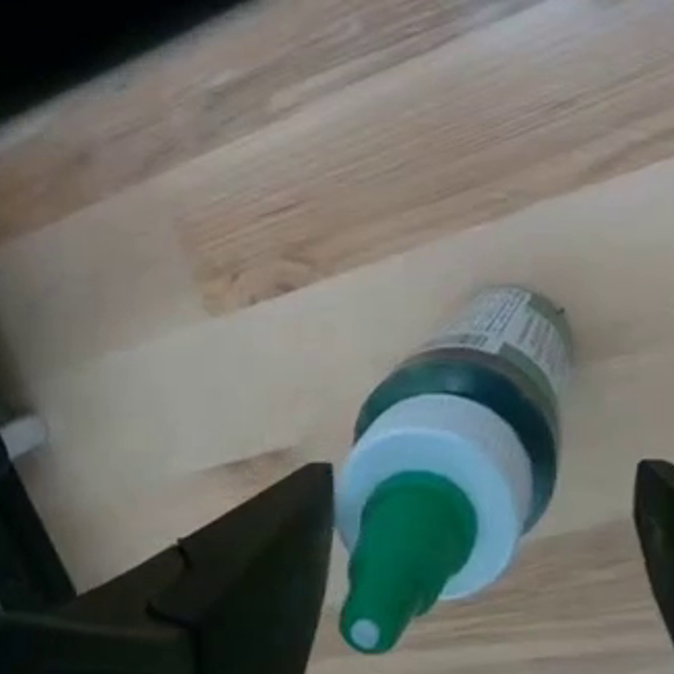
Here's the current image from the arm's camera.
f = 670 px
The arm's lateral step to align the jaws with the cap at (416, 519) is 12 mm to the left.
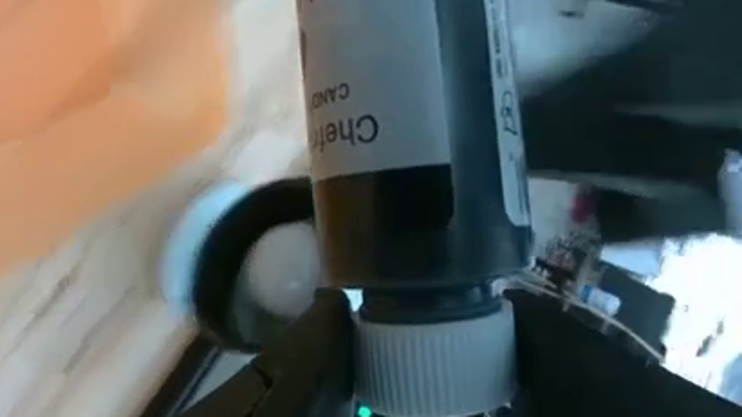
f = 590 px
The arm's lateral step to align the jaws with the cylinder at (408, 69) is 5 mm to the left.
